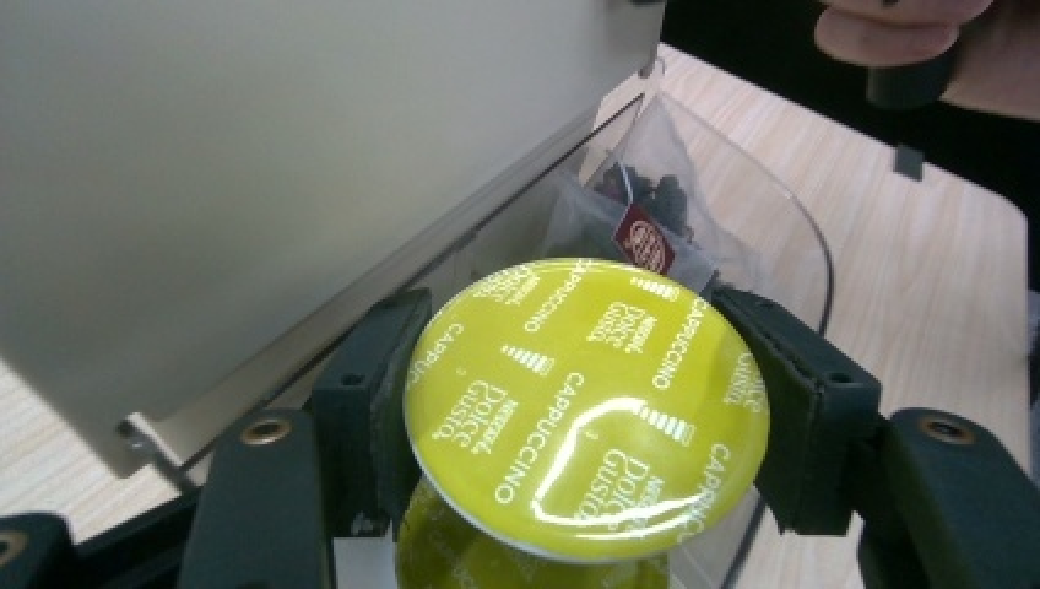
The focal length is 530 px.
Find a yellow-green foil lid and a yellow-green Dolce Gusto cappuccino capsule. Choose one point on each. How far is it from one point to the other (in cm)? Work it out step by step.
Yellow-green foil lid: at (450, 558), depth ≈ 8.2 cm
Yellow-green Dolce Gusto cappuccino capsule: at (587, 411), depth ≈ 6.7 cm
Offset in the image plane ≈ 3.3 cm
Depth offset = 8.2 - 6.7 = 1.5 cm
Total distance = √(offset in the image plane² + depth offset²) = √(3.3² + 1.5²) = 3.6 cm
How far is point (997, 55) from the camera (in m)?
0.169
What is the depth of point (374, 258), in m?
0.091
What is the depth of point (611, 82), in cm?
15.5
